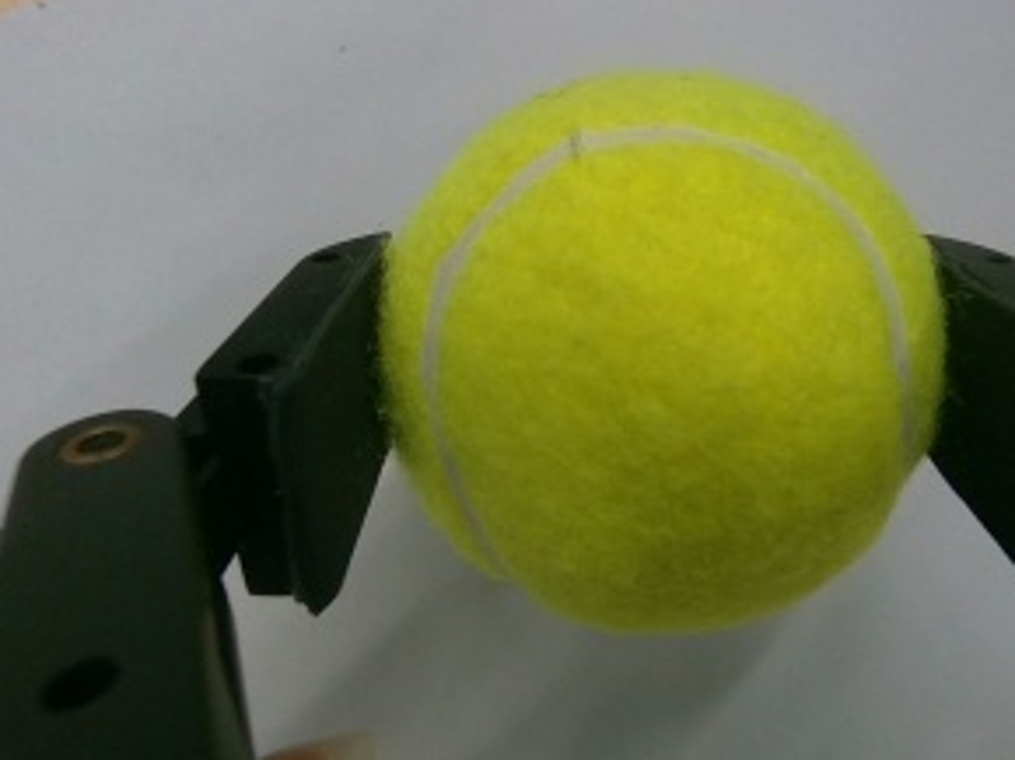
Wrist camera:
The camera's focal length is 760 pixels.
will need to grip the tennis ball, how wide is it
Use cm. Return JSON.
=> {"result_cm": 6.8}
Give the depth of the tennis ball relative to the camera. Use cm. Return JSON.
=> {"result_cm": 7.8}
